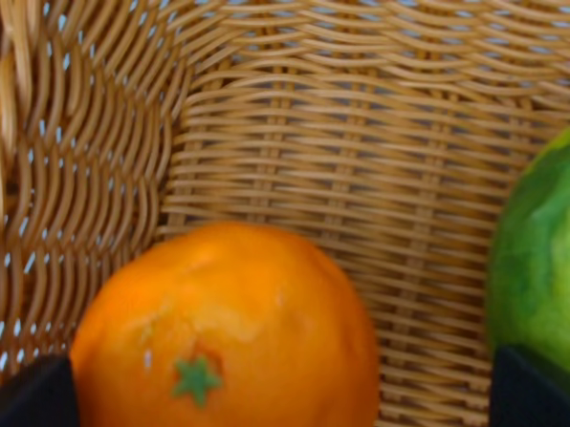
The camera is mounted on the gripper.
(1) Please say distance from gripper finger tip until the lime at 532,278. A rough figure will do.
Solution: 0.07 metres.
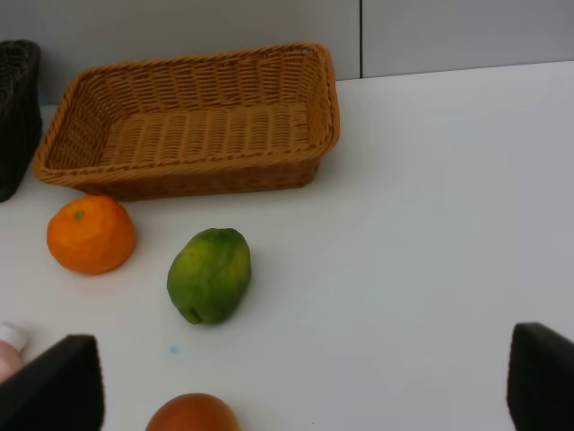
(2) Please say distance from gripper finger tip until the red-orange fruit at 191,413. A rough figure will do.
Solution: 0.26 metres.
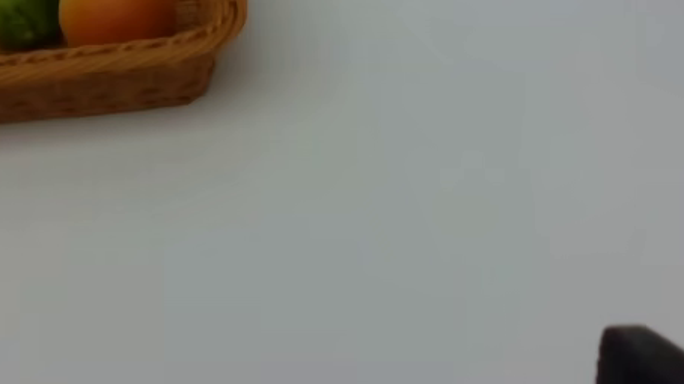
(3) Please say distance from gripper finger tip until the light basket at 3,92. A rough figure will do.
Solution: 0.43 metres.
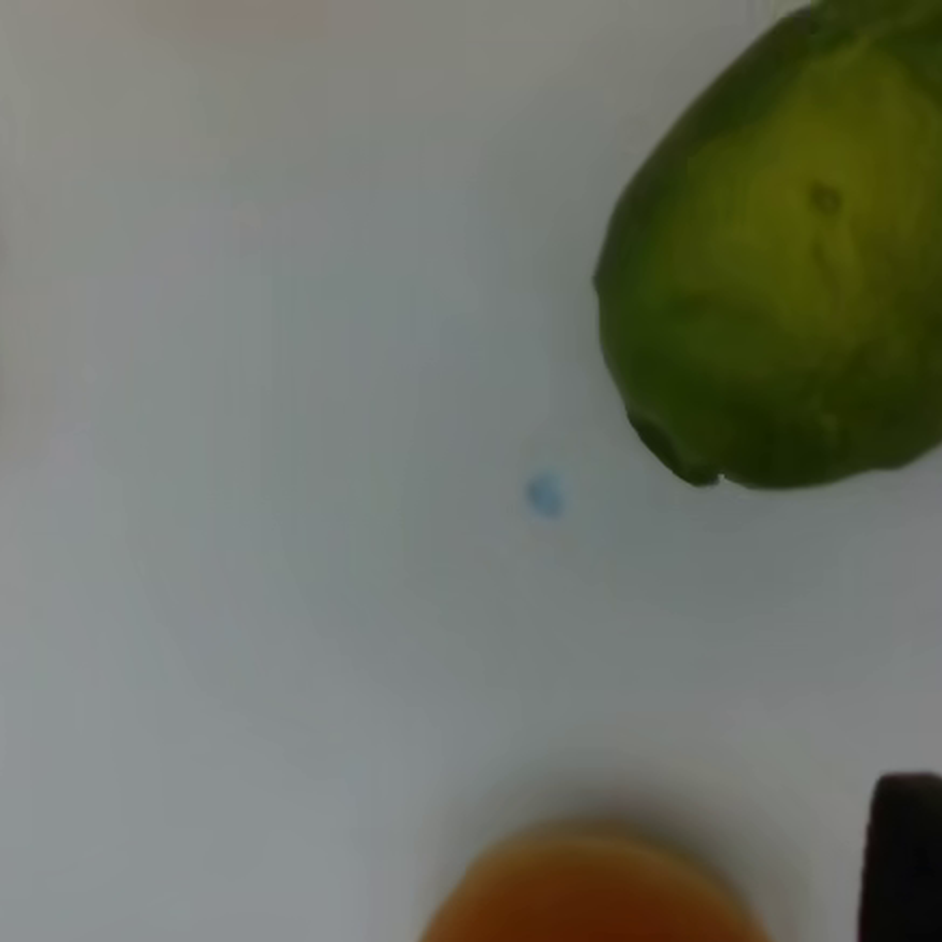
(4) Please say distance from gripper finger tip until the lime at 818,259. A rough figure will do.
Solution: 0.11 metres.
